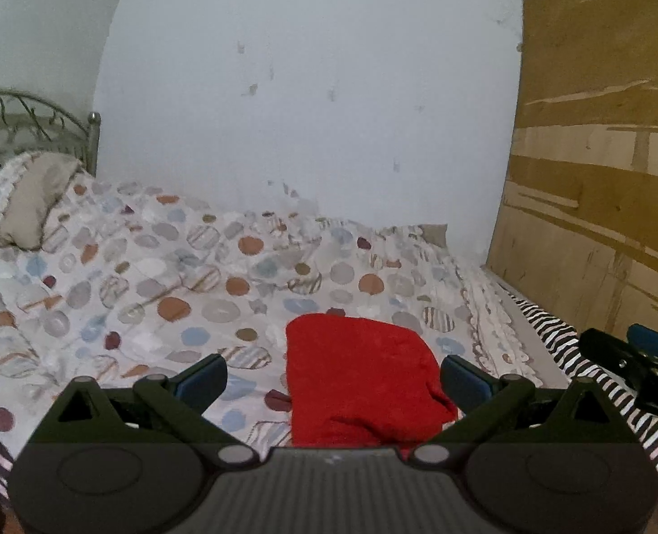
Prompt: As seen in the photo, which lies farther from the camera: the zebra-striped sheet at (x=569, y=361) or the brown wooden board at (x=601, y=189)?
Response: The brown wooden board

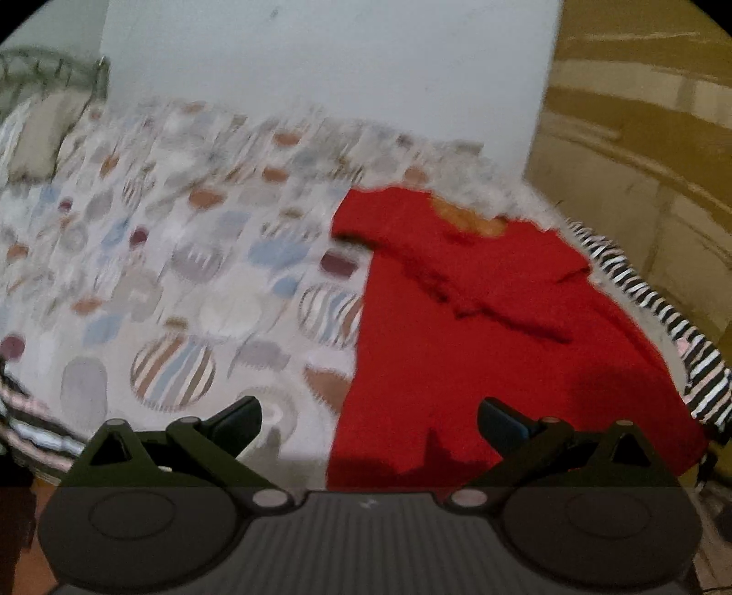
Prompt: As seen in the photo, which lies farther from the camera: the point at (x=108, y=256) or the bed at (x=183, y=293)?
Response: The point at (x=108, y=256)

